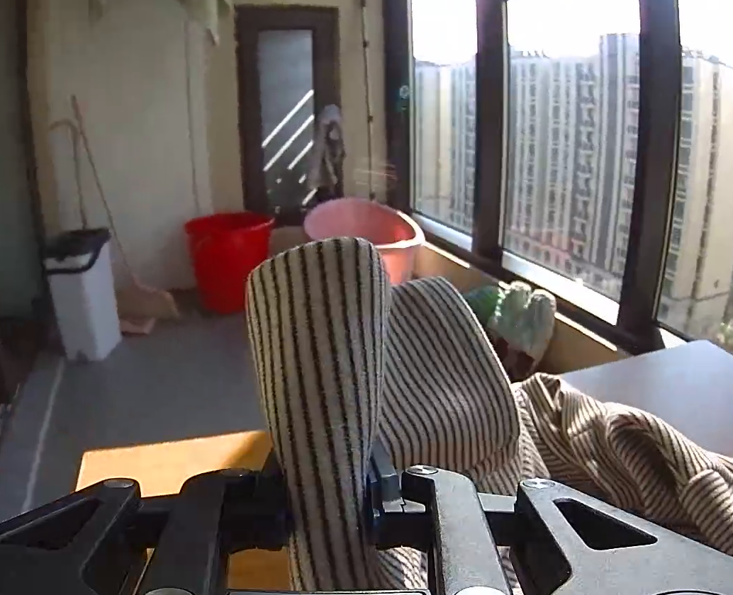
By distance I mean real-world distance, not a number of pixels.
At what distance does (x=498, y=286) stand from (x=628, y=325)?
50.1cm

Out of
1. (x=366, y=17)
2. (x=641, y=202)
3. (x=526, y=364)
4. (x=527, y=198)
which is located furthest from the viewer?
(x=366, y=17)

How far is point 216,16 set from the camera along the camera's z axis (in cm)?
156.0

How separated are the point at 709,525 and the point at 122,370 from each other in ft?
5.29

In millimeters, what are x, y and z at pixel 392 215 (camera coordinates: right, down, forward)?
(104, -324, 2087)

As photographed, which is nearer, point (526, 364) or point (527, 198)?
point (526, 364)

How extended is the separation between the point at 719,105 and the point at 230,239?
156.7 centimetres

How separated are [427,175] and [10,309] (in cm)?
179.6

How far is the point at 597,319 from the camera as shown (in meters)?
1.30

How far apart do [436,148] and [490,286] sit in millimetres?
796

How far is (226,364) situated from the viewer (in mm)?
1584

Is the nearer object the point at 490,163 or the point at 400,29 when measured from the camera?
the point at 490,163

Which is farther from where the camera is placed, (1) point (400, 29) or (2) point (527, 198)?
(1) point (400, 29)

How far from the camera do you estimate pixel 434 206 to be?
223.3 cm

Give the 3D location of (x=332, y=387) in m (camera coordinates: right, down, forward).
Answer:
(-0.007, 0.017, 0.102)

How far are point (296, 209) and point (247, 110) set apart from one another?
487 millimetres

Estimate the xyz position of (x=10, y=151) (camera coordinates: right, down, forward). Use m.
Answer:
(-1.332, -0.575, 1.620)

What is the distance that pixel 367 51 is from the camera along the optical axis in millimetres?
2151

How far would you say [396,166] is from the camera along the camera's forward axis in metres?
2.34

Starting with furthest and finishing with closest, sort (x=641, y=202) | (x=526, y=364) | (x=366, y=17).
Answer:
(x=366, y=17)
(x=526, y=364)
(x=641, y=202)

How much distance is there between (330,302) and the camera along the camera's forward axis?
10.4cm

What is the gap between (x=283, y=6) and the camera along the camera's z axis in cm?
198.1

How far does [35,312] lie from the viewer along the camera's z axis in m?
1.76
